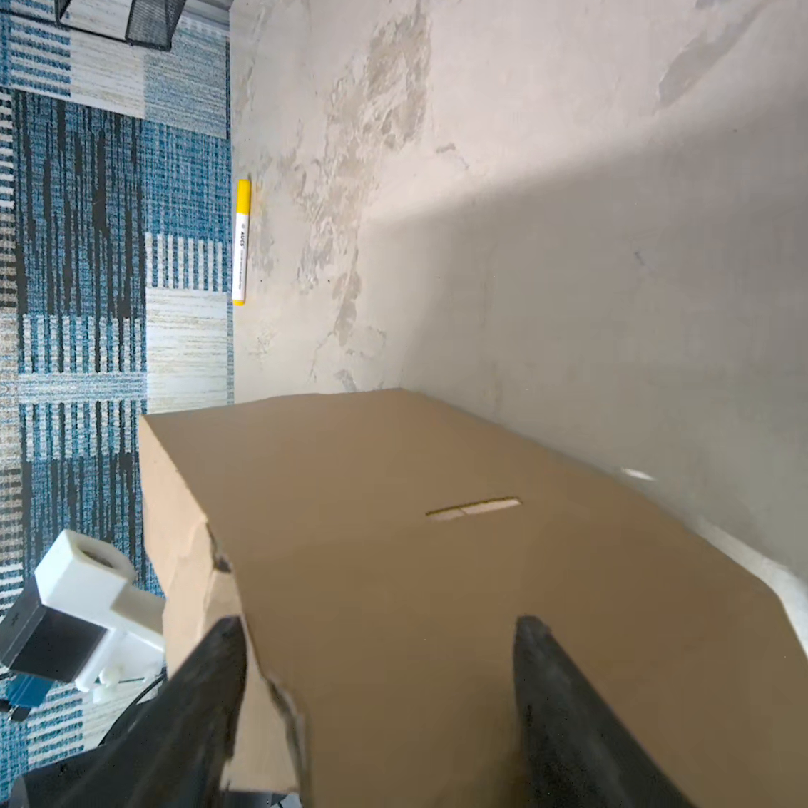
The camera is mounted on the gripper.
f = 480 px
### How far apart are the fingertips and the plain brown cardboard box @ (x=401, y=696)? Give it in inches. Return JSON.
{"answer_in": 0.3}

